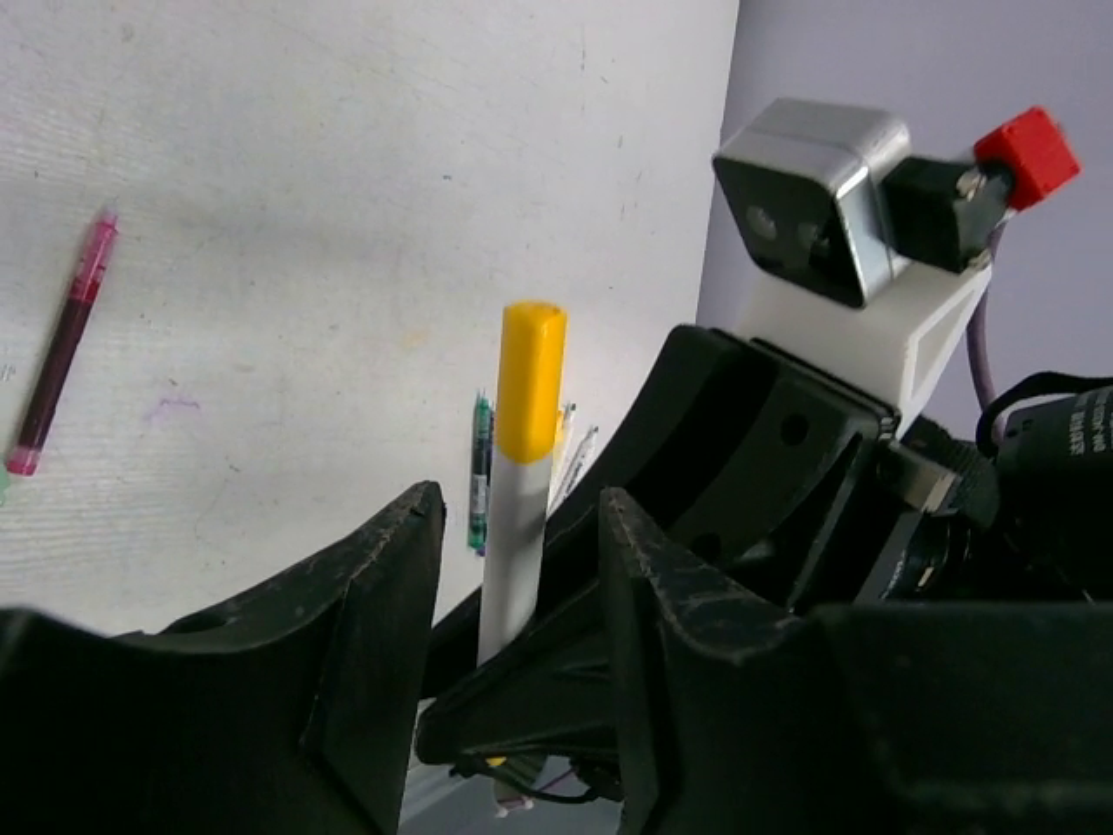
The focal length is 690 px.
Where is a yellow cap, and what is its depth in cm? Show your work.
Position in the image: (534, 326)
Edges: (523, 463), (536, 300)
Span in the image = √((536 − 523)² + (463 − 300)²) = 164 px
Real span ≈ 3.3 cm
Depth = focal length × real span / span in the image = 690 × 3.3 / 164 = 13.9 cm
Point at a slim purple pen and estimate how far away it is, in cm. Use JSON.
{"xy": [56, 364], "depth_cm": 28.3}
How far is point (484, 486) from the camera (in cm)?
52.0
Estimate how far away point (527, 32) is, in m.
0.483
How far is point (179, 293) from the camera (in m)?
0.323
